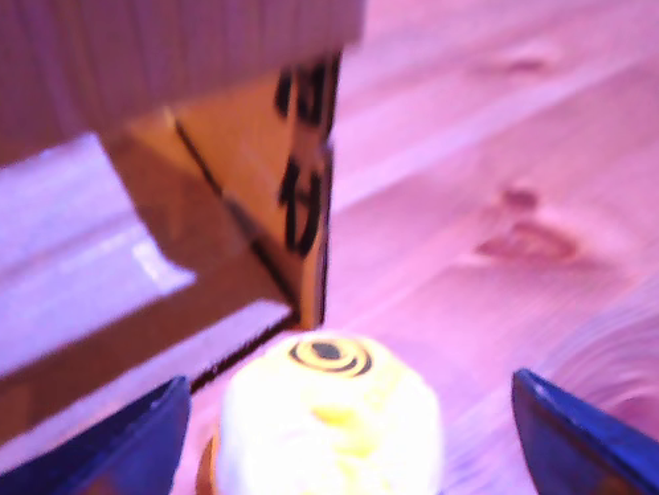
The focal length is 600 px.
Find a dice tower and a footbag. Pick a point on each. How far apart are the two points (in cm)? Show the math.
Dice tower: at (95, 56), depth ≈ 8.8 cm
Footbag: at (328, 446), depth ≈ 12.7 cm
Gap across the image ≈ 7.8 cm
Depth gap = 12.7 - 8.8 = 3.9 cm
Straight-line distance = √(gap across the image² + depth gap²) = √(7.8² + 3.9²) = 8.7 cm
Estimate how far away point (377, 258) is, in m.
0.223
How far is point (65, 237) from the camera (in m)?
0.173
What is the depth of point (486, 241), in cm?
23.1
